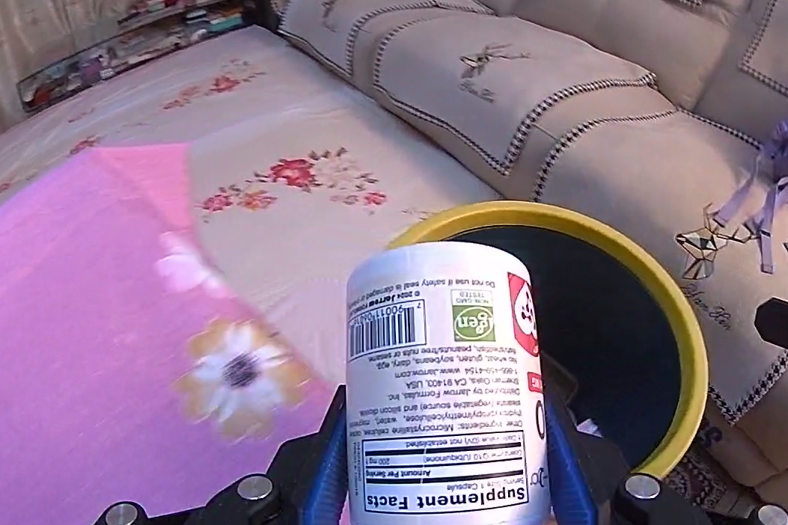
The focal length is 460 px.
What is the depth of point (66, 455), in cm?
15.1
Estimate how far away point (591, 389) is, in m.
0.387
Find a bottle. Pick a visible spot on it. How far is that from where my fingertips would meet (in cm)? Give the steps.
Where the fingertips would meet: at (440, 409), depth ≈ 13.1 cm
Bottle: at (443, 357), depth ≈ 9.1 cm
Forward = object depth − fingertip depth = 9.1 − 13.1 = -4.0 cm
Right of the fingertips ≈ 0.1 cm
Down from the fingertips ≈ -2.1 cm
Straight-line distance = √(forward² + right² + down²) = √((-4.0)² + 0.1² + (-2.1)²) = 4.5 cm
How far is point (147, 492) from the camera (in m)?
0.151
